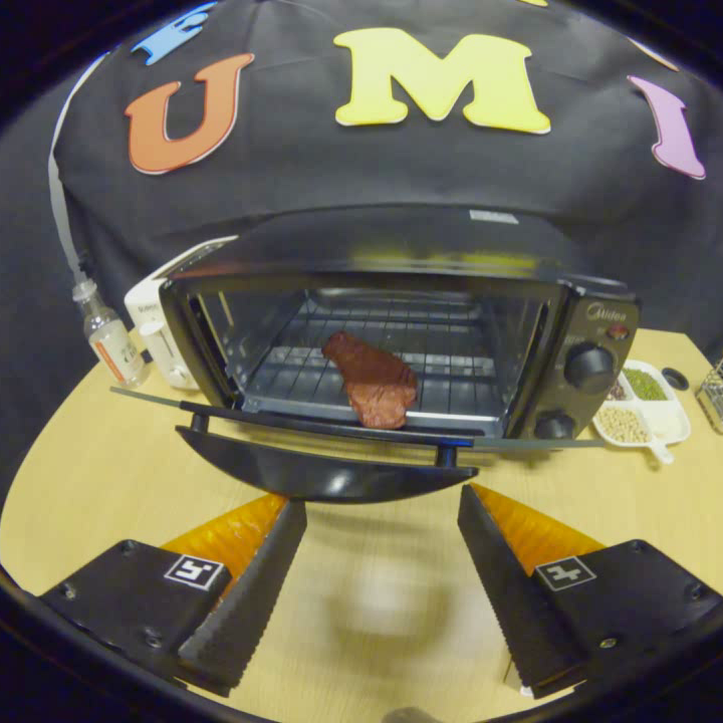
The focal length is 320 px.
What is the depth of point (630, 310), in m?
0.15
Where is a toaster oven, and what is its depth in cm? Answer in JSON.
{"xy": [461, 287], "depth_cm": 17.2}
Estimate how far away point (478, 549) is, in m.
0.11
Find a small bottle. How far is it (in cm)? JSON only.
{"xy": [112, 339], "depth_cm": 32.3}
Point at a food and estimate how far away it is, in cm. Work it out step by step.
Position in the image: (381, 383)
Edges: (345, 391), (401, 361)
Apparent size = √((401 - 345)² + (391 - 361)²) = 64 px
Real size ≈ 5.8 cm
Distance from the camera = focal length × real size / apparent size = 320 × 5.8 / 64 = 29.0 cm
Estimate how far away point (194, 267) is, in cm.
20.8
